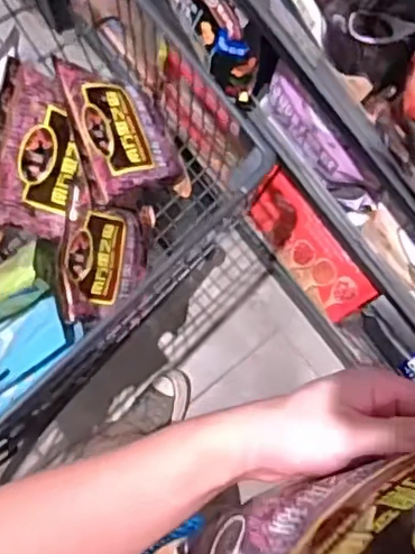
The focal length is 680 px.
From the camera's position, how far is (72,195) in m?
0.91

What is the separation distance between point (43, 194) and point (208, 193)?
260 millimetres

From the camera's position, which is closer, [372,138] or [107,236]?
[372,138]

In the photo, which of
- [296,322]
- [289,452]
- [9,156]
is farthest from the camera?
[296,322]

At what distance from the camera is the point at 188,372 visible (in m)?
1.49

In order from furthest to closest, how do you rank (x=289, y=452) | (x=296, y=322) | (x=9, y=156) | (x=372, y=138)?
1. (x=296, y=322)
2. (x=9, y=156)
3. (x=372, y=138)
4. (x=289, y=452)

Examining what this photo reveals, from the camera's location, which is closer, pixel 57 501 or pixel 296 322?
pixel 57 501

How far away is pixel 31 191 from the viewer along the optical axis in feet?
3.28

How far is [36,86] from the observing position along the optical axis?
935mm

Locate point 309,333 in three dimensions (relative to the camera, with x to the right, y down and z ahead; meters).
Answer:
(0.221, 0.125, 1.463)

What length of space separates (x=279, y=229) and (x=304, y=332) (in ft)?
0.90

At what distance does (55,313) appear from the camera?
2.941 feet

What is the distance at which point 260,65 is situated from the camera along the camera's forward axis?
41.78 inches

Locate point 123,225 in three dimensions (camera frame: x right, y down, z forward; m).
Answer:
(-0.117, -0.068, 0.977)

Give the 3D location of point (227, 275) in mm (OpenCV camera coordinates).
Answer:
(44, 0, 1497)

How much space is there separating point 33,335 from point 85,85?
342mm

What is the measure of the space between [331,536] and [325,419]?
8.2cm

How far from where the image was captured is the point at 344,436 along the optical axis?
384 millimetres

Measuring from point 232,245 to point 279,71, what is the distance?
22.37 inches

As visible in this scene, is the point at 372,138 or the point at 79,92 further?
the point at 79,92

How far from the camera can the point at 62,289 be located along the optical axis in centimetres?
89.2

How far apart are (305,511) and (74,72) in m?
0.74

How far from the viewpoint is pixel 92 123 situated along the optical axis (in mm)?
943
